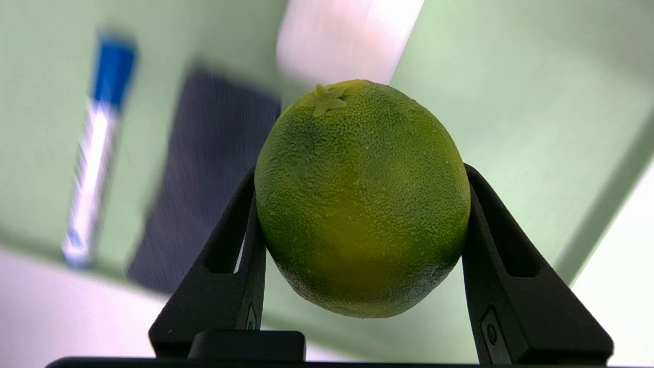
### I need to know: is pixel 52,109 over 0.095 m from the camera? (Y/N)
Y

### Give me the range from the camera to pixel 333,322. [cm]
Pixel 333,322 lies at roughly 23.4 cm from the camera.

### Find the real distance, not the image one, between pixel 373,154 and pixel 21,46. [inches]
A string stretched from pixel 373,154 to pixel 21,46 would measure 9.1 in.

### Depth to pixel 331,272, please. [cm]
The distance from the camera to pixel 331,272 is 8.6 cm.

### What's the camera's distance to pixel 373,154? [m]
From the lens, pixel 373,154 is about 0.083 m away.

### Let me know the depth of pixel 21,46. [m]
The camera sees pixel 21,46 at a depth of 0.193 m.

